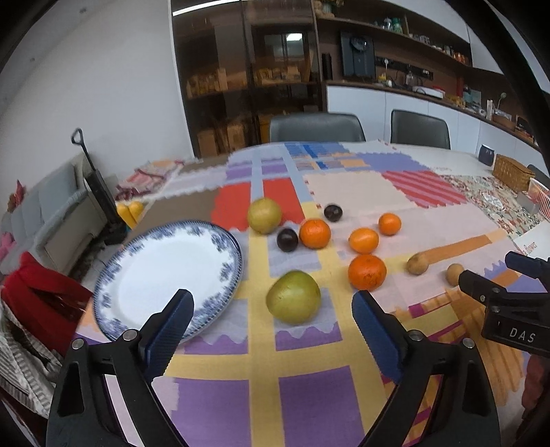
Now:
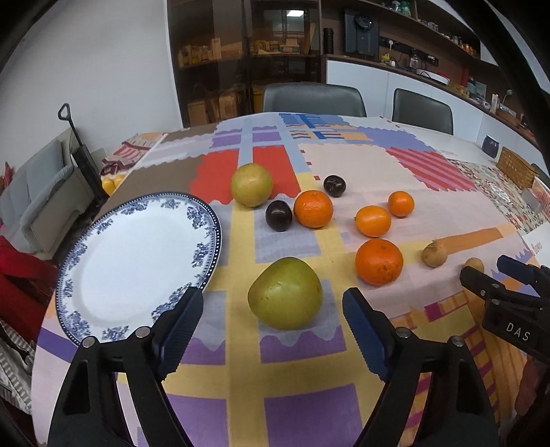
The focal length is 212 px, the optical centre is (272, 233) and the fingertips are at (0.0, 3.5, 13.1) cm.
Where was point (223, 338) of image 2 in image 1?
[246, 334]
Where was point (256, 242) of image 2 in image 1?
[270, 261]
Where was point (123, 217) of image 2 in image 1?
[154, 242]
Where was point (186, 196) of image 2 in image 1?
[209, 224]
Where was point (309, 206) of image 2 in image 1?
[311, 232]
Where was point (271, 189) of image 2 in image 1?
[280, 217]
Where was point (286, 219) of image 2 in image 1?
[293, 242]
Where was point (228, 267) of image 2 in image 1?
[249, 281]
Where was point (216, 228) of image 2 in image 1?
[237, 251]
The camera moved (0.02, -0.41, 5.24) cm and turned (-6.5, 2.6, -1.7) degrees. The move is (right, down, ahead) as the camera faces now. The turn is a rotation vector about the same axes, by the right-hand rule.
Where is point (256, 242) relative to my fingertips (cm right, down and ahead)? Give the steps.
In image 1: (270, 261)
Lens distortion: small
Without the rotation = (270, 261) rotated by (6.5, -2.6, 1.7) degrees = (260, 237)
Disparity in y = 237 - 242 = -5 px, too small to triangulate
Depth by eye: about 20.3 cm
Right of the camera = (x - centre x) * depth / focal length = (256 - 272) * 20.3 / 212 = -1.5 cm
Down from the camera = (y - centre y) * depth / focal length = (242 - 233) * 20.3 / 212 = 0.9 cm
Offset = (right, down, depth) - fingertips = (-1.5, 0.9, 20.3) - (0.0, 3.5, 13.1) = (-1.5, -2.6, 7.2) cm
Between the fingers? no
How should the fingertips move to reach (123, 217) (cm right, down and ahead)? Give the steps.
In image 1: (154, 242)
Lens distortion: too large to triangulate
Depth by eye: about 23.2 cm
Right of the camera: about -19.9 cm
Down from the camera: about -2.2 cm
Offset = (right, down, depth) - fingertips = (-19.9, -2.2, 23.2) - (0.0, 3.5, 13.1) = (-19.9, -5.7, 10.1) cm
Between the fingers? no
